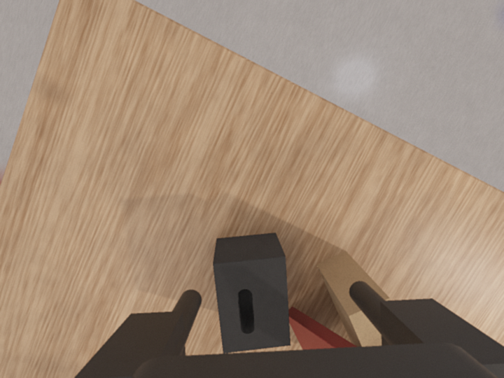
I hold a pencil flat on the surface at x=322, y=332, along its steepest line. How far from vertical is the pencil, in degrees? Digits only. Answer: 0
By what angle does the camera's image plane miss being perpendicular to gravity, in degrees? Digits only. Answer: 12
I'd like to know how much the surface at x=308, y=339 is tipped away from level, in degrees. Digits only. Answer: 64
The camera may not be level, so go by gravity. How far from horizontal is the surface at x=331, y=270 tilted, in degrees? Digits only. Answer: 90
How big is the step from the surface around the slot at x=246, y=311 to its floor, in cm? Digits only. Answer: 2
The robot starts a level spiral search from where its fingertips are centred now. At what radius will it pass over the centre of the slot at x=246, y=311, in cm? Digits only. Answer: 6
